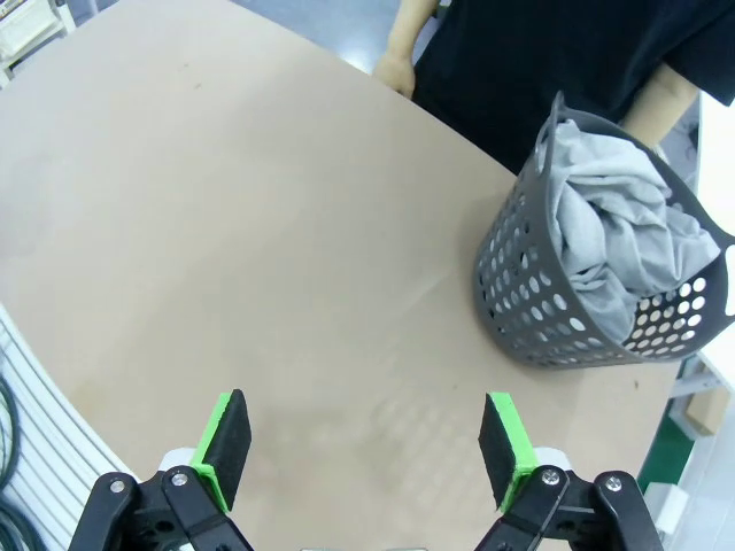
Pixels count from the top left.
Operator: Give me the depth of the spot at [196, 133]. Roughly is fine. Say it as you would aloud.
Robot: Four hundred ninety millimetres
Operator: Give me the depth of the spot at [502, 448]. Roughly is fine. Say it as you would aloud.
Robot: One hundred seven millimetres
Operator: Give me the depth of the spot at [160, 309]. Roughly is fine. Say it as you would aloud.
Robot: Four hundred eleven millimetres
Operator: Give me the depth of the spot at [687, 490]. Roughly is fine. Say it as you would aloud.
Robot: One thousand forty-four millimetres
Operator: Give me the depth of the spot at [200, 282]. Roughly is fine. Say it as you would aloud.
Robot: Four hundred twenty-eight millimetres
